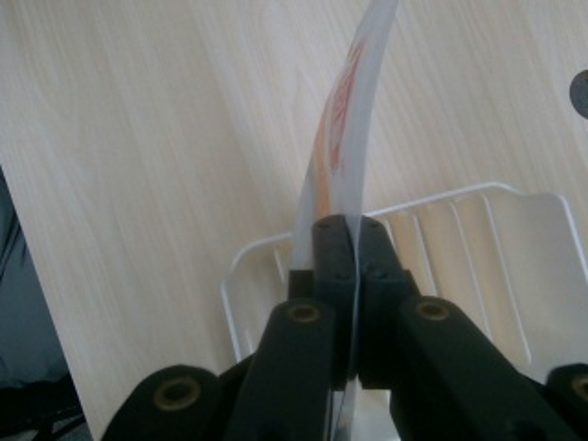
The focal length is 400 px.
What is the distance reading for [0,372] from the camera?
0.405 m

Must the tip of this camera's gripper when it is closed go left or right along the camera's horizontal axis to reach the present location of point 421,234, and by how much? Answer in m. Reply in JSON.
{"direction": "right", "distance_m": 0.096}

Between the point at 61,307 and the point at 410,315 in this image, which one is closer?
the point at 410,315

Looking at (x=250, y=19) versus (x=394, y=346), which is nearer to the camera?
(x=394, y=346)

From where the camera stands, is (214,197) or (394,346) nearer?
(394,346)

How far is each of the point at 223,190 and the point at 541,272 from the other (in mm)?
254

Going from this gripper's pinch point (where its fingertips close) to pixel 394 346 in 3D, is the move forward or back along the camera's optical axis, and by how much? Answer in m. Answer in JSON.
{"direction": "back", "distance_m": 0.036}

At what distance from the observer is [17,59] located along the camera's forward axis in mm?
342

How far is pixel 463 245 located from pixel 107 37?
350 millimetres

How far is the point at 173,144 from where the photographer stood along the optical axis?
341 mm

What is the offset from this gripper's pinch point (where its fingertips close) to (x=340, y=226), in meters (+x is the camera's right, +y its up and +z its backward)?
(0.001, 0.005, -0.001)

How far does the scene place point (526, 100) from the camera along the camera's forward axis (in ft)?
1.183

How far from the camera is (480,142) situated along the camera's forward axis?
35.5 centimetres

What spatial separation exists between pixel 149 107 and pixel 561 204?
324mm

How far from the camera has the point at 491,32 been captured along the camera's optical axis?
36.4 cm

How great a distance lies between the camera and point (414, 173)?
1.147 feet

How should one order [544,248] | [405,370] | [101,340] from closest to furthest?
1. [405,370]
2. [544,248]
3. [101,340]

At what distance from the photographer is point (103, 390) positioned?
0.323m

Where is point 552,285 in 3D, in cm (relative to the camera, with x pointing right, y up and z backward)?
(18.4, -4.7, -27.7)

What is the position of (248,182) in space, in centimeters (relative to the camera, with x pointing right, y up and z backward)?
(-3.8, 3.2, -34.2)

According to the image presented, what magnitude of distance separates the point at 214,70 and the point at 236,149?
72mm

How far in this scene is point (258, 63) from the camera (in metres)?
0.351

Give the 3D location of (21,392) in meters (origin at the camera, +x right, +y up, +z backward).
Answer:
(-0.327, -0.206, -0.487)

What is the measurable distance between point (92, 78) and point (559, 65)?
422mm

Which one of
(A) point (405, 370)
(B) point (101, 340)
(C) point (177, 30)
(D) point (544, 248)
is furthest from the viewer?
(C) point (177, 30)

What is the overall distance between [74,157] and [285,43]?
20.5 centimetres

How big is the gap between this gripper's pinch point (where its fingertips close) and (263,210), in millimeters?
232
